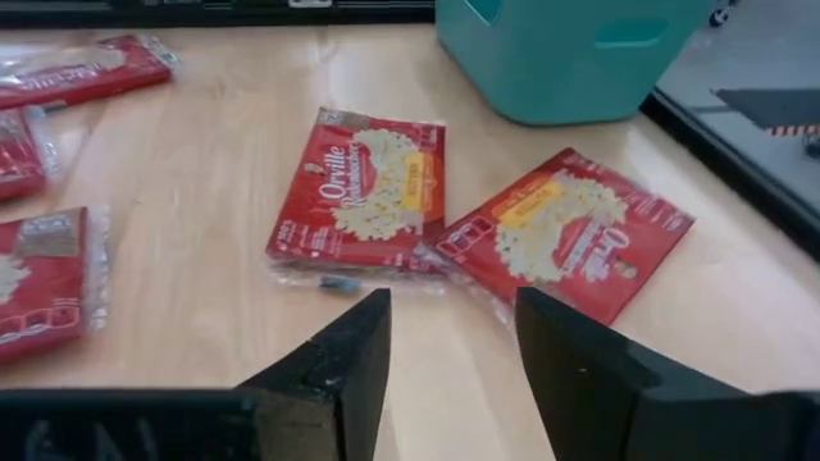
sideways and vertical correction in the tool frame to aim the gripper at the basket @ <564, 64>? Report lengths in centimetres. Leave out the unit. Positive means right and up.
[10.6, 6.5]
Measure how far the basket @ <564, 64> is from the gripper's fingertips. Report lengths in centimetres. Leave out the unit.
27.8
